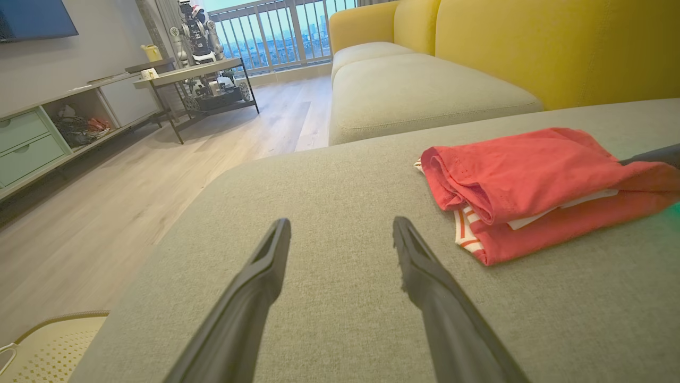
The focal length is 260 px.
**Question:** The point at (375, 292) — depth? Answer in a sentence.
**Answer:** I'd estimate 21.4 cm.

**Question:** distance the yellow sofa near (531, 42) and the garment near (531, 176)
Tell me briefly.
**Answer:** ~73.1 cm

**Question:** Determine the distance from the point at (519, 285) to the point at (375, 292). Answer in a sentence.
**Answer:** I get 11.2 cm.

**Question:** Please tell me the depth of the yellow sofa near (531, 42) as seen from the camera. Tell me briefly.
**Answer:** 69.5 cm from the camera.

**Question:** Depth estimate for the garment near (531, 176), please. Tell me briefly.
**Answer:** Roughly 22.4 cm from the viewpoint.

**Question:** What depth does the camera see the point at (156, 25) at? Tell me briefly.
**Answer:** Depth: 265.1 cm.

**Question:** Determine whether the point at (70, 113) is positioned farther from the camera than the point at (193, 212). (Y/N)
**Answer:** Y.

